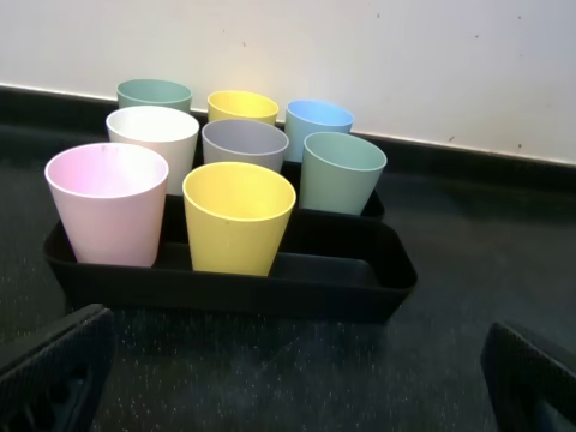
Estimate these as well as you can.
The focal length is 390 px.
Who's closer to the camera, the surface at <546, 334> or the tray at <262, 288>?

tray at <262, 288>

Can you tell how far the surface at <307, 51> is from the camera? [centimetres] Digits only.

44.1

How much farther away does the surface at <415, 235> sit than the surface at <369, 393>? [centimetres] Digits only.

18.0

Could you figure out which of the surface at <569, 319> and the surface at <294, 281> is farther away?

surface at <569, 319>

Under 100 cm from the camera, the surface at <414, 184>?

yep

Find the real distance, not the image one, between the tray at <262, 288> and the surface at <415, 235>. [centimetres] Digits only.

22.7

How far from the surface at <369, 393> is the surface at <307, 51>? [centimetres] Digits only.

35.7

